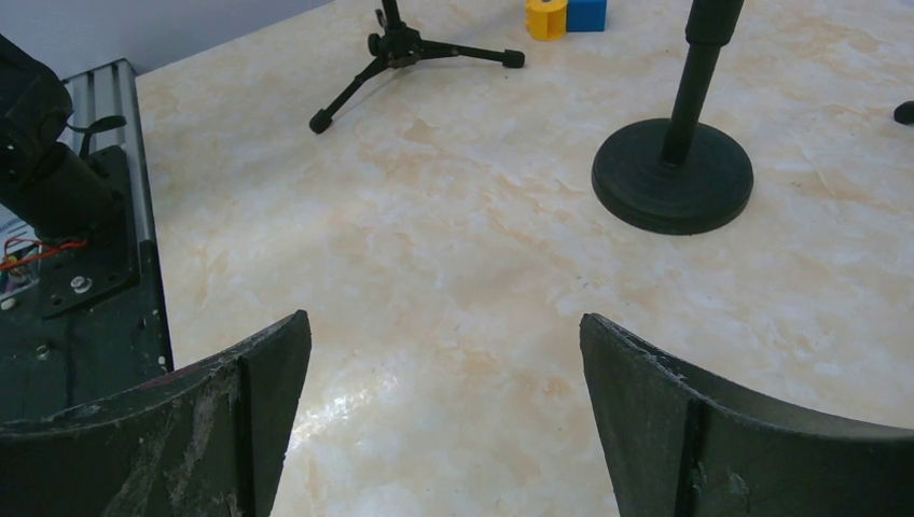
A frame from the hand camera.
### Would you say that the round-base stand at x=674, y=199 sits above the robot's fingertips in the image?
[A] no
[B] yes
B

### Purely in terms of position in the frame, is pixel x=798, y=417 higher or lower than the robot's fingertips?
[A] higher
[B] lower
B

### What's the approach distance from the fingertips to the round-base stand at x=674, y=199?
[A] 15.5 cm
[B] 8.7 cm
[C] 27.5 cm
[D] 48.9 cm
A

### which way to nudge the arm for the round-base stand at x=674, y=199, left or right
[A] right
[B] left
A

